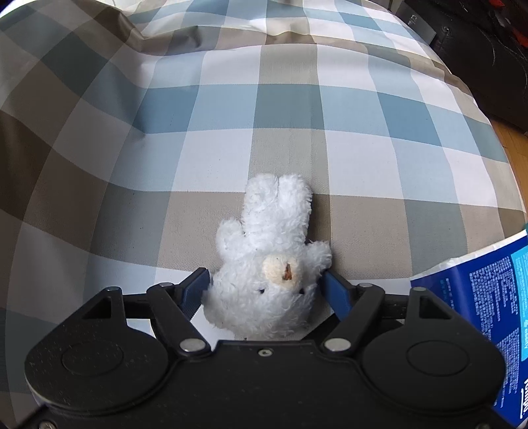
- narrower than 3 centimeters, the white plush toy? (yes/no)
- no
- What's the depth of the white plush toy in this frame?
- 11.2 centimeters
